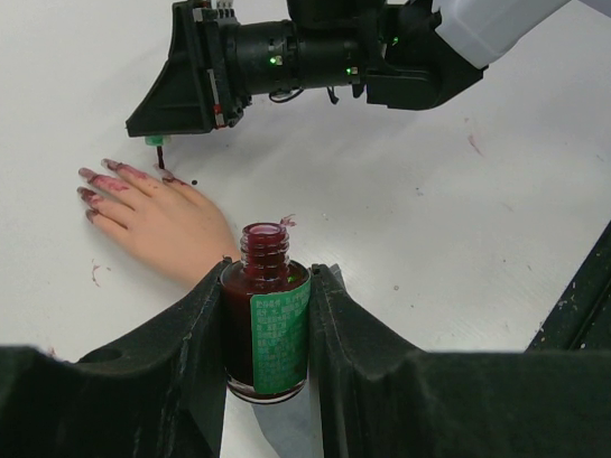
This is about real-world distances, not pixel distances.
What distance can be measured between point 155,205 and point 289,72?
6.21 inches

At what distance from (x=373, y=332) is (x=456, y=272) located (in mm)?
350

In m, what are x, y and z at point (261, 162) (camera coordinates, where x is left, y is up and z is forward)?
(0.045, 0.068, 0.448)

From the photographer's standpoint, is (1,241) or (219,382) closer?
(219,382)

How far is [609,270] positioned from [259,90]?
0.376 meters

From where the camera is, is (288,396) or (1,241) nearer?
(288,396)

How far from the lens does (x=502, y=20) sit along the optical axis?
278 mm

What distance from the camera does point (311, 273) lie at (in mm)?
128

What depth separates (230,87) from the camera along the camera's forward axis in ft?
1.114

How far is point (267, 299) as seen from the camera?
4.39 inches

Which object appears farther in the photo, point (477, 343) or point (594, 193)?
point (594, 193)

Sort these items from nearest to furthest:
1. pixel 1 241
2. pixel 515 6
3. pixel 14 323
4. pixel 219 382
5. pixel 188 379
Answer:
pixel 188 379
pixel 219 382
pixel 515 6
pixel 14 323
pixel 1 241

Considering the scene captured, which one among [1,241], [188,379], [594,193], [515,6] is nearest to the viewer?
[188,379]

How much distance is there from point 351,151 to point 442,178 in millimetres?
99

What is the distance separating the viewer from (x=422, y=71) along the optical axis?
0.314 meters

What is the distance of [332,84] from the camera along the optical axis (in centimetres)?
35.1

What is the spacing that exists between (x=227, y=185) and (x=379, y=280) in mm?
173

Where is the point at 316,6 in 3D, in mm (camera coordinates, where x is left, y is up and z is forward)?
(-8, 152, 295)

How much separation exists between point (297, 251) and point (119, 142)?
0.216 metres

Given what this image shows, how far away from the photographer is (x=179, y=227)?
1.177ft

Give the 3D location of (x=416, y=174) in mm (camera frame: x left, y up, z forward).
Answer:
(-116, 58, 461)

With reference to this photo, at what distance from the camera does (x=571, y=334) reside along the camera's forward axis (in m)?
0.399

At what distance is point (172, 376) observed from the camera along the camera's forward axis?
0.219ft
